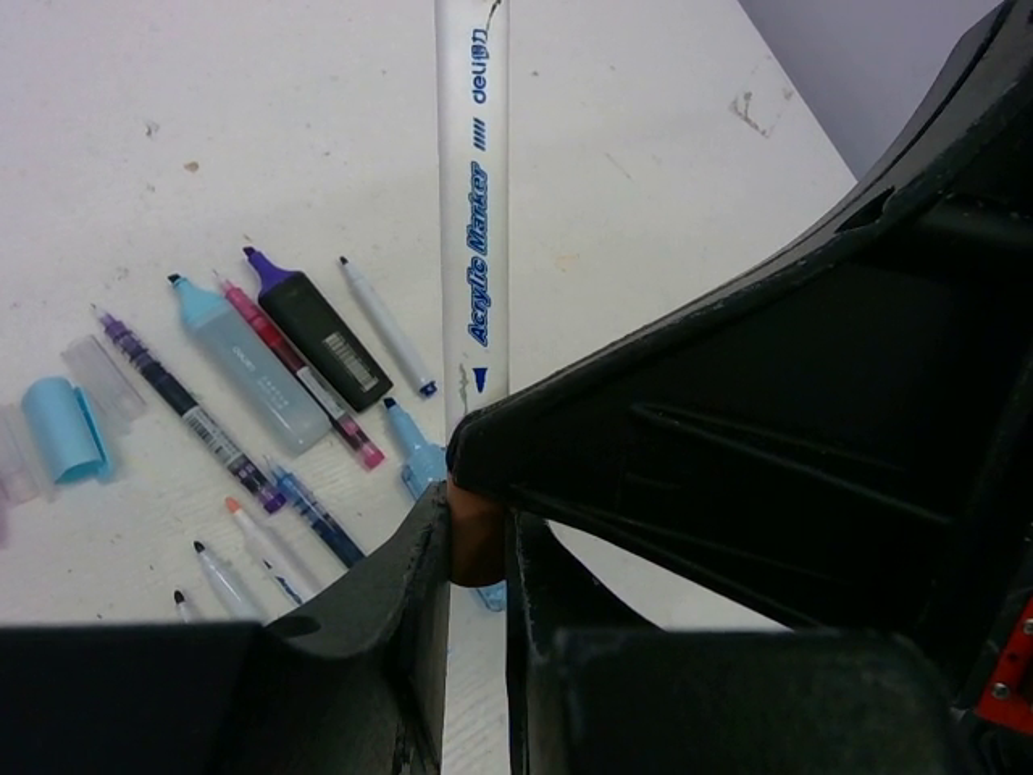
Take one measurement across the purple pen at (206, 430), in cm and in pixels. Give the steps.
Actual span ≈ 12.3 cm
Edges: (94, 307), (278, 508)
Apparent span = √((278 - 94)² + (508 - 307)²) = 273 px
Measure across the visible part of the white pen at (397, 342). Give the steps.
Actual span ≈ 8.7 cm
Edges: (344, 257), (431, 395)
Apparent span = √((431 - 344)² + (395 - 257)²) = 163 px
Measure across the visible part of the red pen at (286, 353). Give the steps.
Actual span ≈ 11.7 cm
Edges: (224, 278), (379, 464)
Apparent span = √((379 - 224)² + (464 - 278)²) = 242 px
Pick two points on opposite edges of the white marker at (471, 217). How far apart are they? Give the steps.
Actual span ≈ 1.2 cm
Edges: (441, 217), (507, 217)
Apparent span = 507 - 441 = 66 px
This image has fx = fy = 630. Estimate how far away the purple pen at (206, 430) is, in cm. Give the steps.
Depth = focal length × actual span / apparent span = 630 × 12.3 / 273 = 28.4 cm
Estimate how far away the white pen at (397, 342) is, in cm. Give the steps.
Depth = focal length × actual span / apparent span = 630 × 8.7 / 163 = 33.6 cm
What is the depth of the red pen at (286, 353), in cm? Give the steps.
Depth = focal length × actual span / apparent span = 630 × 11.7 / 242 = 30.5 cm
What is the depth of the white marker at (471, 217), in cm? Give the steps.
Depth = focal length × actual span / apparent span = 630 × 1.2 / 66 = 11.5 cm
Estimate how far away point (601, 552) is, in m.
0.34
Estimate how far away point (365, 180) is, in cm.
36.1
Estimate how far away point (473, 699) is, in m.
0.29
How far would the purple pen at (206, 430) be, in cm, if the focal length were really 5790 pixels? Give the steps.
Depth = focal length × actual span / apparent span = 5790 × 12.3 / 273 = 260.9 cm
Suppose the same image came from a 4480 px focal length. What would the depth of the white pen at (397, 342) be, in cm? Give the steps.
Depth = focal length × actual span / apparent span = 4480 × 8.7 / 163 = 239.1 cm
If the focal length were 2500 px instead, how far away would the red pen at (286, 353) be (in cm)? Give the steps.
Depth = focal length × actual span / apparent span = 2500 × 11.7 / 242 = 120.9 cm
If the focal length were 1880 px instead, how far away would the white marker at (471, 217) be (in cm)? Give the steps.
Depth = focal length × actual span / apparent span = 1880 × 1.2 / 66 = 34.2 cm
